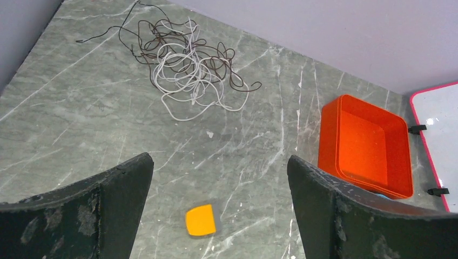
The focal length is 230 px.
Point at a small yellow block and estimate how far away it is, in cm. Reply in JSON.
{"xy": [201, 224], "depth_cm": 35.3}
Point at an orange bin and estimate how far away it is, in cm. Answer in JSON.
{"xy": [364, 150], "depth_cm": 52.7}
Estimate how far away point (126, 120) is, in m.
0.391
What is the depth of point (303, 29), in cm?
51.4
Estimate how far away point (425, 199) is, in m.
0.540
